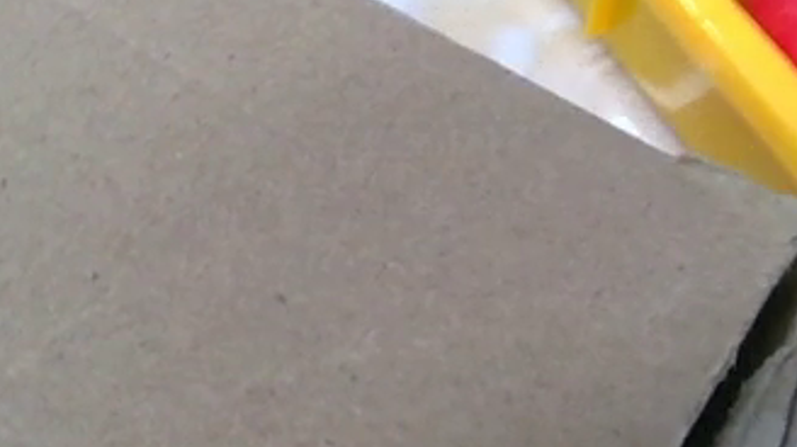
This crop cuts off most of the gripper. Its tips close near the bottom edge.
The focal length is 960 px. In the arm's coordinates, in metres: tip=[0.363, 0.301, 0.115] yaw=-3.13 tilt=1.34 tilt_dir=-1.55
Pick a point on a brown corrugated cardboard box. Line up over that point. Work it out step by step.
Brown corrugated cardboard box: pixel (285, 409)
Going straight down, the gripper lands at: (340, 438)
Gap right in the picture ≈ -0.001 m
Gap up in the picture ≈ -0.024 m (measured in the arm's xy plane; from this camera angle, the point appears above the landing spot)
Picture right, in the arm's axes = (cos(yaw), sin(yaw)) = (cos(-3.13), sin(-3.13)) = (-1.000, -0.012)
Picture up, in the arm's axes = (-sin(yaw), cos(yaw)) = (0.012, -1.000)
Move = gap right × picture right + gap up × picture up = -0.001 × (-1.000, -0.012) + (-0.024) × (0.012, -1.000) = (0.001, 0.024) m
Target = tip + move = (0.363, 0.301) + (0.001, 0.024) = (0.364, 0.325) m
Length of the move = √(0.001² + 0.024²) = 0.024 m
Lined up to begin with (within 0.02 m)? 0.024 ≥ 0.02, so no
